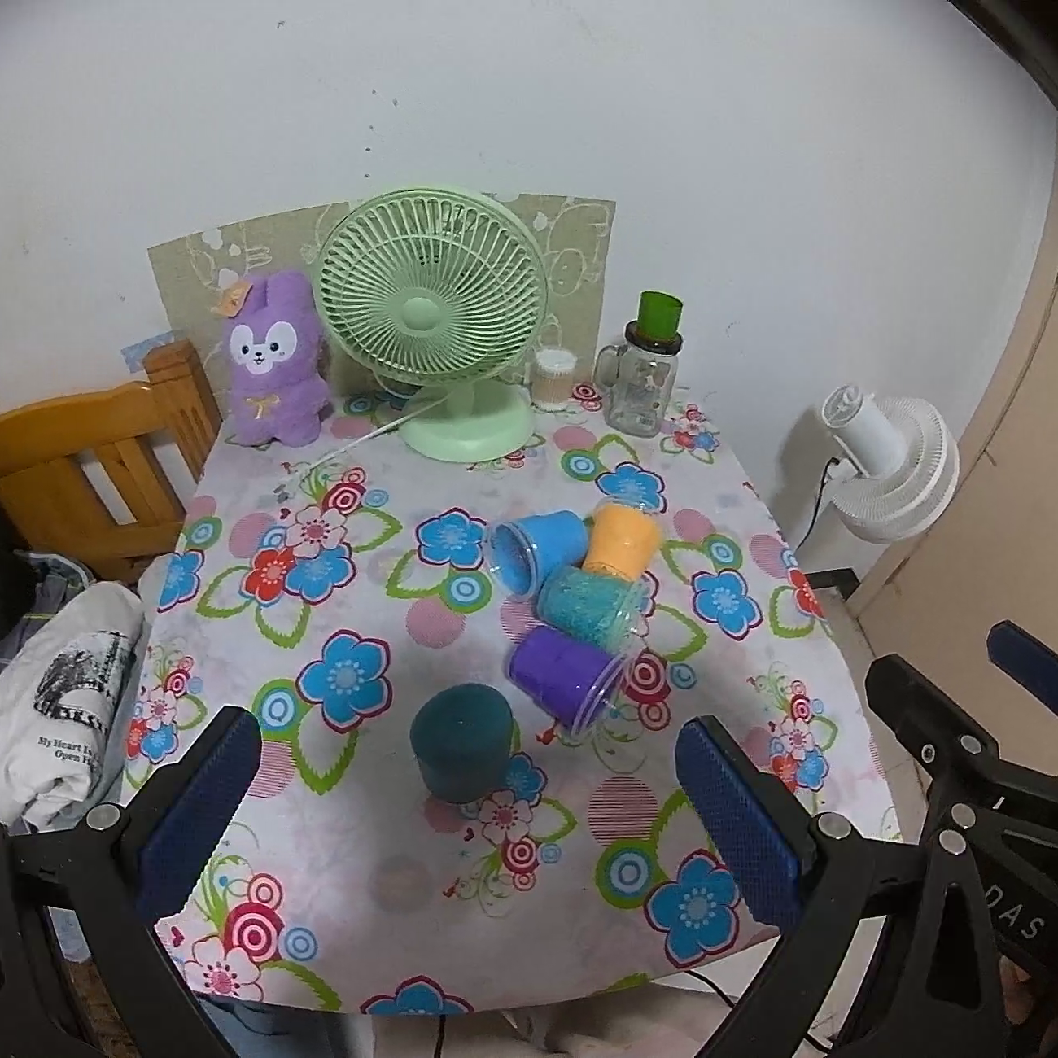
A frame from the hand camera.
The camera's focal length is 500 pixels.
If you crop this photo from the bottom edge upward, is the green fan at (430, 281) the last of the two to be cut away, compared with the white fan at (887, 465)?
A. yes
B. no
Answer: A
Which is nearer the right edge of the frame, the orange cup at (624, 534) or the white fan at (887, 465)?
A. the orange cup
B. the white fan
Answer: B
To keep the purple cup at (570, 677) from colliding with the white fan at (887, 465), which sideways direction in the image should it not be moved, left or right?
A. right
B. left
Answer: A
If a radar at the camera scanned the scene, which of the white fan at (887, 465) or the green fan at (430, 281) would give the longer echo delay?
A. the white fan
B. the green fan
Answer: A
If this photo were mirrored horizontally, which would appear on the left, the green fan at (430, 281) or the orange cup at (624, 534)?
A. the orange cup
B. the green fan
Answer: A
